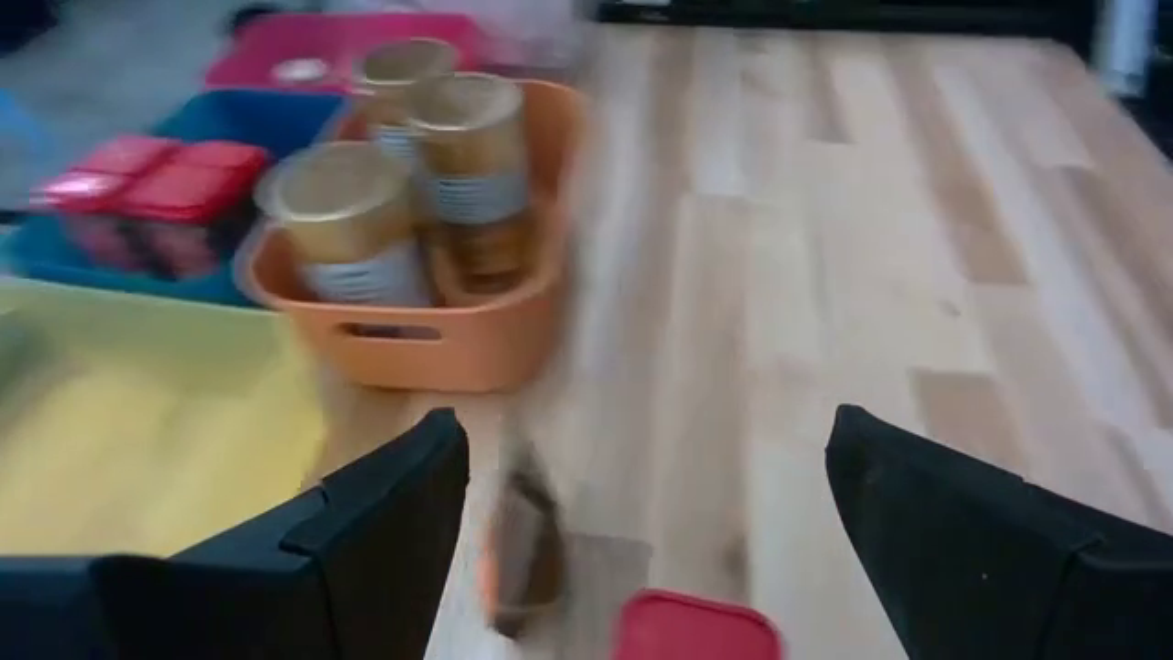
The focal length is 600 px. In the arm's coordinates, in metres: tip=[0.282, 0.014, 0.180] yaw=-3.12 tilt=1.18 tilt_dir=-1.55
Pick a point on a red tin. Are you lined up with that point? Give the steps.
Red tin: pixel (697, 629)
Where the gripper would land if lowered straight down: (635, 628)
Offset right in the image ≈ 0.018 m
Offset up in the image ≈ 0.000 m
Image right, in the arm's axes = (cos(yaw), sin(yaw)) = (cos(-3.12), sin(-3.12)) = (-1.000, -0.022)
Image up, in the arm's axes = (-sin(yaw), cos(yaw)) = (0.022, -1.000)
Move = offset right × image right + offset up × image up = 0.018 × (-1.000, -0.022) + 0.000 × (0.022, -1.000) = (-0.018, 0.000) m
Goal = tip + move = (0.282, 0.014) + (-0.018, 0.000) = (0.264, 0.014) m
Distance to move = √((-0.018)² + 0.000²) = 0.018 m
Lined up (within 0.02 m)? 0.018 < 0.02, so yes
